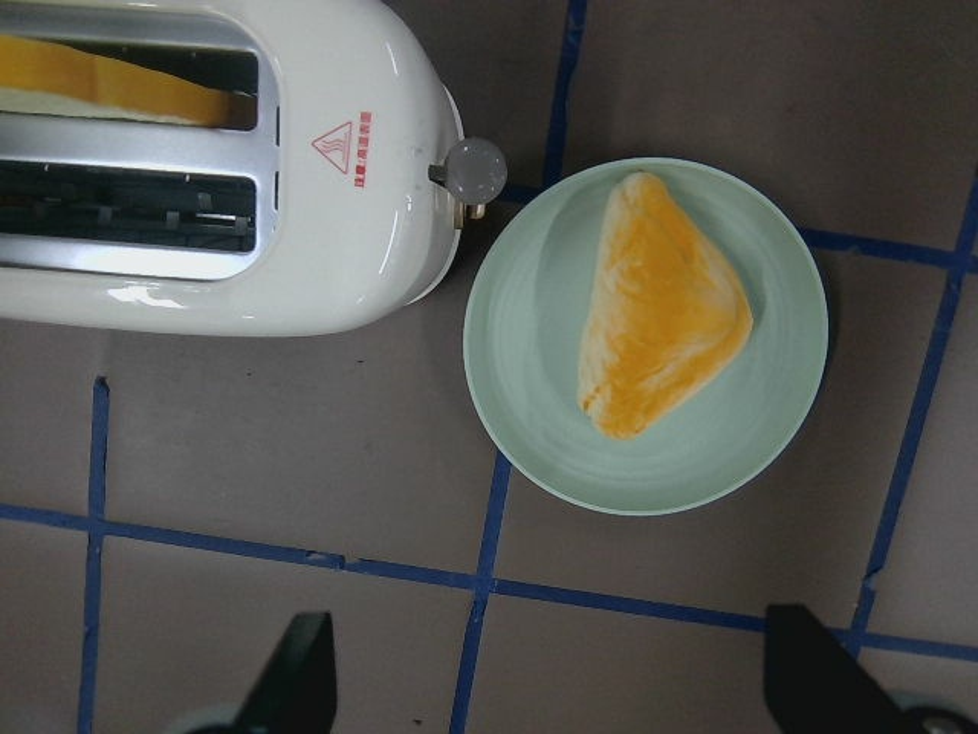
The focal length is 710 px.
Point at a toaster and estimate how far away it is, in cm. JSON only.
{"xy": [199, 168], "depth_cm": 25.1}
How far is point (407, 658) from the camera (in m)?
0.45
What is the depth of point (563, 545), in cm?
43.5
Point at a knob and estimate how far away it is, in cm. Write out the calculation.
Position in the image: (476, 165)
Opposite edges: (451, 195), (497, 148)
Span in the image = √((497 − 451)² + (195 − 148)²) = 66 px
Physical span ≈ 2.4 cm
Depth = focal length × physical span ÷ span in the image = 710 × 2.4 ÷ 66 = 25.8 cm
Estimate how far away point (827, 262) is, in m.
0.40
